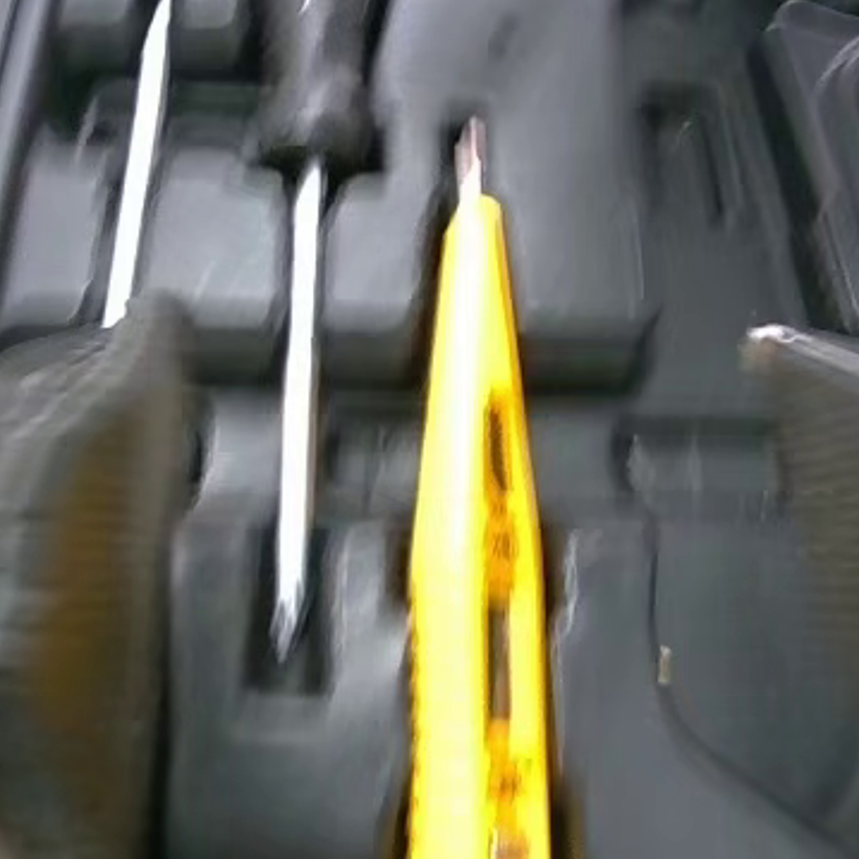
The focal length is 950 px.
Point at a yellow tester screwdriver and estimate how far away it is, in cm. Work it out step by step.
Location: (482, 594)
Edge pixels: (413, 538), (539, 535)
Apparent size = √((539 - 413)² + (538 - 535)²) = 126 px
True size ≈ 1.5 cm
Distance = focal length · true size / apparent size = 950 · 1.5 / 126 = 11.3 cm
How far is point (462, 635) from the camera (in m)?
0.100
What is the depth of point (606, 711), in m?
0.105
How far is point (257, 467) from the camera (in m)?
0.124
